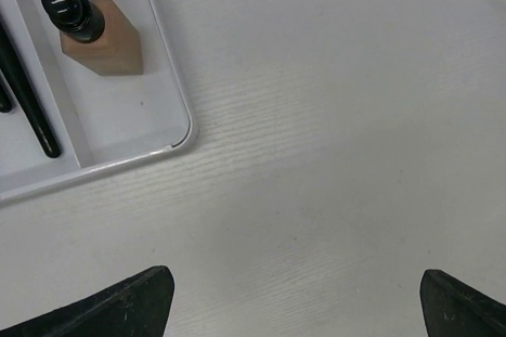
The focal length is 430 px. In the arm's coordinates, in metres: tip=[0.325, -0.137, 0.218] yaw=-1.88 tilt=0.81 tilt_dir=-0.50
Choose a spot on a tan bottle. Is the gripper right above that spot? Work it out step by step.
Tan bottle: pixel (101, 39)
Where the gripper would land: (260, 226)
Error right in the picture ~ -0.095 m
Error up in the picture ~ 0.117 m
Picture right, in the arm's axes = (cos(yaw), sin(yaw)) = (cos(-1.88), sin(-1.88)) = (-0.304, -0.953)
Picture up, in the arm's axes = (-sin(yaw), cos(yaw)) = (0.953, -0.304)
Move = error right * picture right + error up * picture up = -0.095 * (-0.304, -0.953) + 0.117 * (0.953, -0.304) = (0.140, 0.055) m
New position = tip + move = (0.325, -0.137) + (0.140, 0.055) = (0.465, -0.082) m
Distance to move = sqrt(0.140**2 + 0.055**2) = 0.150 m
Lined up (within 0.02 m)? 0.150 >= 0.02, so no
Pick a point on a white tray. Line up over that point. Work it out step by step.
White tray: pixel (113, 122)
Where the gripper would land: (260, 226)
Error right in the picture ~ -0.108 m
Error up in the picture ~ 0.080 m
Picture right, in the arm's axes = (cos(yaw), sin(yaw)) = (cos(-1.88), sin(-1.88)) = (-0.304, -0.953)
Picture up, in the arm's axes = (-sin(yaw), cos(yaw)) = (0.953, -0.304)
Move = error right * picture right + error up * picture up = -0.108 * (-0.304, -0.953) + 0.080 * (0.953, -0.304) = (0.109, 0.079) m
New position = tip + move = (0.325, -0.137) + (0.109, 0.079) = (0.434, -0.058) m
Distance to move = sqrt(0.109**2 + 0.079**2) = 0.135 m
Lined up already (within 0.02 m)? 0.135 >= 0.02, so no
